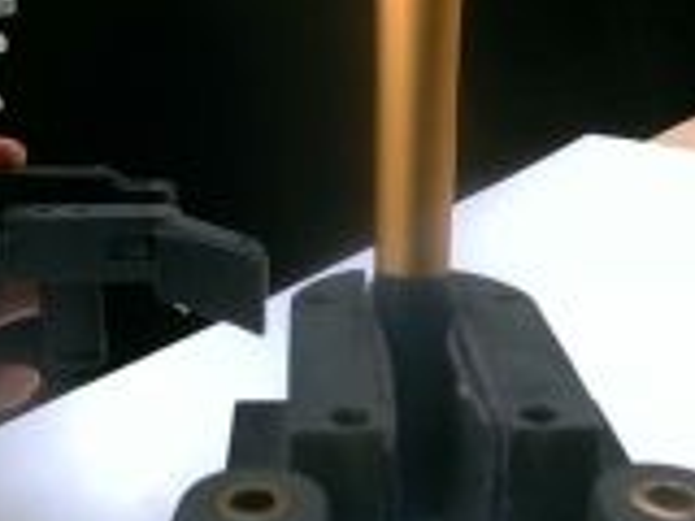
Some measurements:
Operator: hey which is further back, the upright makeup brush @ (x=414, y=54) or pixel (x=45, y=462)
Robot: pixel (x=45, y=462)
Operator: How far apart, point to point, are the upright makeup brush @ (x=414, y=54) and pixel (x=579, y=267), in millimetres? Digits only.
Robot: 394
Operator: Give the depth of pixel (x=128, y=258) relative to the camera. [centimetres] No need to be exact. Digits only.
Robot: 26
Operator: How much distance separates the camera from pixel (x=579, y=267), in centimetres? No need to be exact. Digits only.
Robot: 47
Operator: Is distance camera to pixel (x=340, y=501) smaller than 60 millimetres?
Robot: Nope.
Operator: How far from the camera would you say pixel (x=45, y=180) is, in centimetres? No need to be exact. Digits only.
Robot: 27
